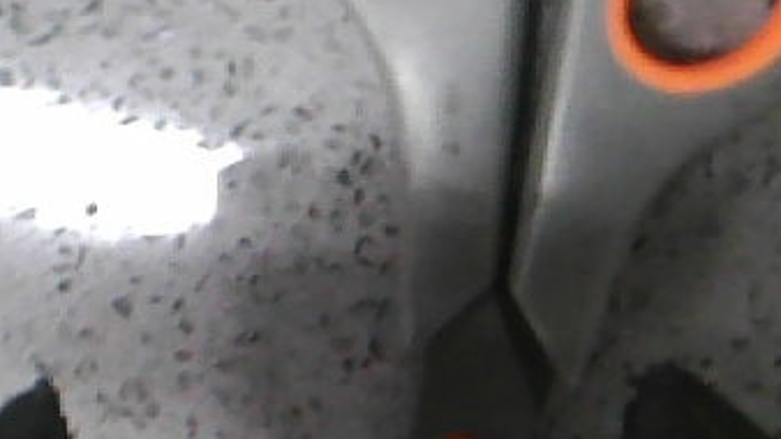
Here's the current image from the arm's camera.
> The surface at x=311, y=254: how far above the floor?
Its height is 0.000 m.
